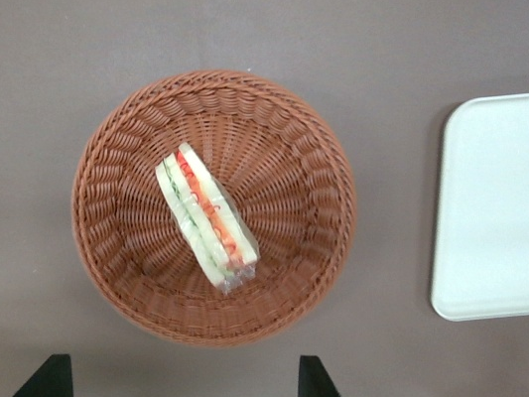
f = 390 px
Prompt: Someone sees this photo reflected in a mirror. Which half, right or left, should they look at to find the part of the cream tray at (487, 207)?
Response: Left.

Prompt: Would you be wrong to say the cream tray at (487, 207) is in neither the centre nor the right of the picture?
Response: Yes.

